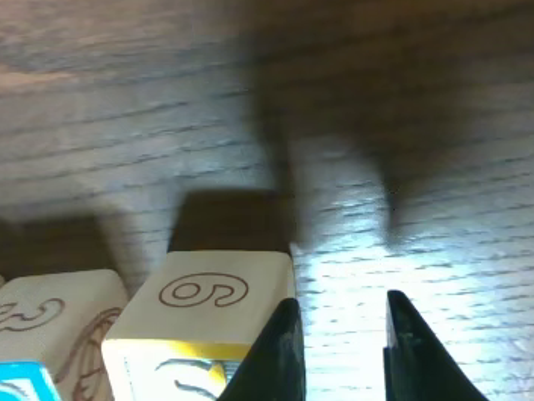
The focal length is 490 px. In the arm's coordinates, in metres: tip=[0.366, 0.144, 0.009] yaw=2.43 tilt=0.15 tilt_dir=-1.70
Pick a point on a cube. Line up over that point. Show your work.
Cube: pixel (182, 335)
Spot straight below the gripper: (337, 285)
Gap right in the image: about -0.026 m
Gap up in the image: about 0.005 m (measured parallel to the ground, though from here the point appears below the landing spot)
Image right, in the arm's axes = (cos(yaw), sin(yaw)) = (cos(2.43), sin(2.43)) = (-0.757, 0.653)
Image up, in the arm's axes = (-sin(yaw), cos(yaw)) = (-0.653, -0.757)
Move = gap right * image right + gap up * image up = -0.026 * (-0.757, 0.653) + 0.005 * (-0.653, -0.757) = (0.016, -0.021) m
New position = tip + move = (0.366, 0.144) + (0.016, -0.021) = (0.382, 0.123) m
Length of the move = sqrt(0.016^2 + (-0.021)^2) = 0.026 m
Lined up before the move (within 0.02 m)? 0.026 >= 0.02, so no
